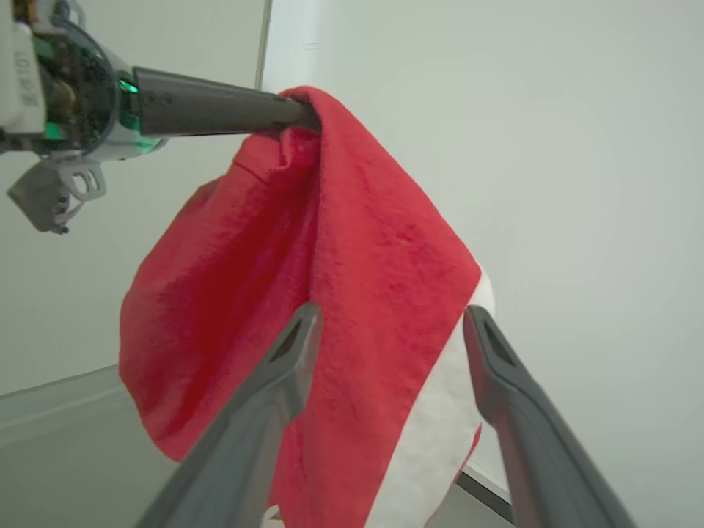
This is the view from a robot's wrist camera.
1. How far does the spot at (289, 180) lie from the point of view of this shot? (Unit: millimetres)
About 163 millimetres.
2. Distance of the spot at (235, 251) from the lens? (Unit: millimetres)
About 172 millimetres.
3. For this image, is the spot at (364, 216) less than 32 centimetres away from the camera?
Yes.
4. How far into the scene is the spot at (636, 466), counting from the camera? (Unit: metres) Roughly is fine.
About 0.49 metres.
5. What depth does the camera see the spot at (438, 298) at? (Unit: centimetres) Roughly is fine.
About 14 centimetres.
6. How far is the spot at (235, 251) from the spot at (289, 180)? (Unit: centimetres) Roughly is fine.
About 4 centimetres.
